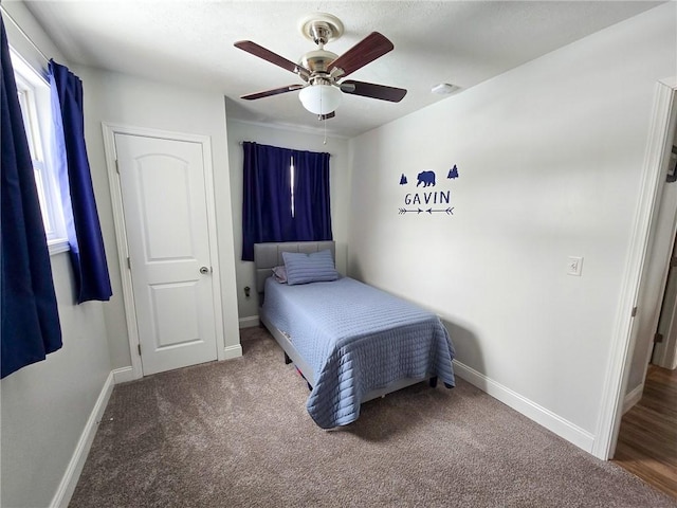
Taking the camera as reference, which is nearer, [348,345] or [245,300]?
[348,345]

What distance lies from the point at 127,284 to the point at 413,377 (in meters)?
2.44

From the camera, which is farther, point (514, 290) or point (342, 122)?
point (342, 122)

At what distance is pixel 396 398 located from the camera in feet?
7.45

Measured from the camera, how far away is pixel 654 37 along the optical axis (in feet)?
4.72

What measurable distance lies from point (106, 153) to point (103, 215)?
47cm

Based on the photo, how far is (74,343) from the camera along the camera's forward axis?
171 cm

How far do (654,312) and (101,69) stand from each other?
4501 mm

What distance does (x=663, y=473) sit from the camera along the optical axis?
5.30 feet

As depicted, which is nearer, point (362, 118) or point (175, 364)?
point (175, 364)

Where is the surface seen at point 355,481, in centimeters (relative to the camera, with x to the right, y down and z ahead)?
(10, 126, 157)

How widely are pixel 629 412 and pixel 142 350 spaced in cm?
393

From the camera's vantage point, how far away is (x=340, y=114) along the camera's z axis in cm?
299

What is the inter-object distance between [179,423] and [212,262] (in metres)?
1.29

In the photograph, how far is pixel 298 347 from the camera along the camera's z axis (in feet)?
7.88

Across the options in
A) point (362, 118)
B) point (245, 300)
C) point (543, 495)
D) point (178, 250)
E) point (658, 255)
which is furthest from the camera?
point (245, 300)

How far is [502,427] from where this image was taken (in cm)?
197

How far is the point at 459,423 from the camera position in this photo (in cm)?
200

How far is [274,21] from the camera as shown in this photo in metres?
1.56

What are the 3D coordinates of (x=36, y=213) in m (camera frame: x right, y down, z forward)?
(-1.21, -0.16, 1.13)

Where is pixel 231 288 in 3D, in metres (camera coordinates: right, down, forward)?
(-1.06, 0.34, 2.78)

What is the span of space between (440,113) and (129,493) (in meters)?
3.44

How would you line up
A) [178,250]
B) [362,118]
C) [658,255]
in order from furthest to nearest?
[362,118]
[178,250]
[658,255]
